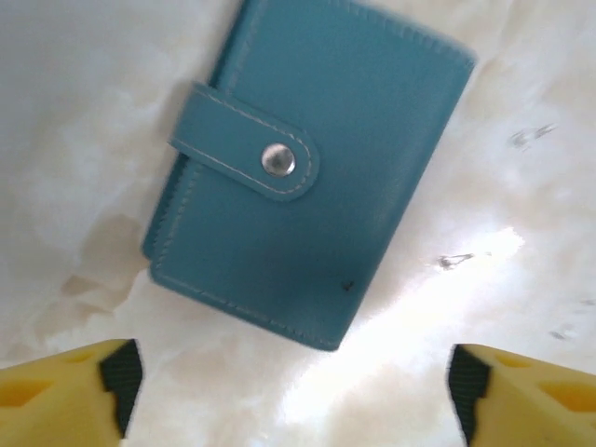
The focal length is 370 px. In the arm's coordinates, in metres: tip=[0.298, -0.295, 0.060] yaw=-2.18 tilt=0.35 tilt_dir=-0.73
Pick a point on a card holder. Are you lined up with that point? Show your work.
Card holder: pixel (307, 140)
Going straight down, the gripper lands at: (291, 321)
Offset right in the image ~ 0.005 m
Offset up in the image ~ 0.058 m
Image right, in the arm's axes = (cos(yaw), sin(yaw)) = (cos(-2.18), sin(-2.18)) = (-0.572, -0.820)
Image up, in the arm's axes = (-sin(yaw), cos(yaw)) = (0.820, -0.572)
Move = offset right * image right + offset up * image up = 0.005 * (-0.572, -0.820) + 0.058 * (0.820, -0.572) = (0.045, -0.037) m
Target = tip + move = (0.298, -0.295) + (0.045, -0.037) = (0.343, -0.332) m
Distance to move = sqrt(0.045**2 + (-0.037)**2) = 0.058 m
Lined up (within 0.02 m)? 0.058 >= 0.02, so no
